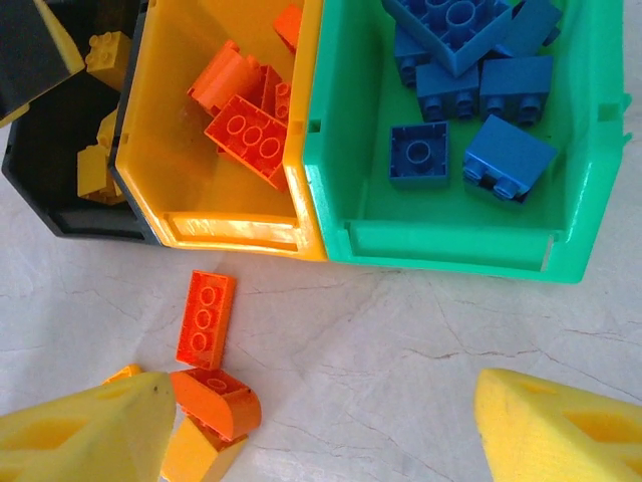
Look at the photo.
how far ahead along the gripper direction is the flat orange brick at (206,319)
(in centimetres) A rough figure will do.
16 centimetres
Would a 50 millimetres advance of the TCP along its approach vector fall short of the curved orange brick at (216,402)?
yep
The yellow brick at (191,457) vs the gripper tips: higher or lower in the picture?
lower
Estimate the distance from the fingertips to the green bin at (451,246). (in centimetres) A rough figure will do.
12 centimetres
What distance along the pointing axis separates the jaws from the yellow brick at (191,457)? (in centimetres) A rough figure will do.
9 centimetres
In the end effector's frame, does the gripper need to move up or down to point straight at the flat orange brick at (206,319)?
down
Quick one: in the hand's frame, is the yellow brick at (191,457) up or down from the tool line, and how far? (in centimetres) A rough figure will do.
down: 15 centimetres
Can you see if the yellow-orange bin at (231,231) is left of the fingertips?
yep
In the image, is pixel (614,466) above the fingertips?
nope
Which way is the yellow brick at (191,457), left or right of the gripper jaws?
left
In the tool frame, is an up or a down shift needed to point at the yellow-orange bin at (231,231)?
down
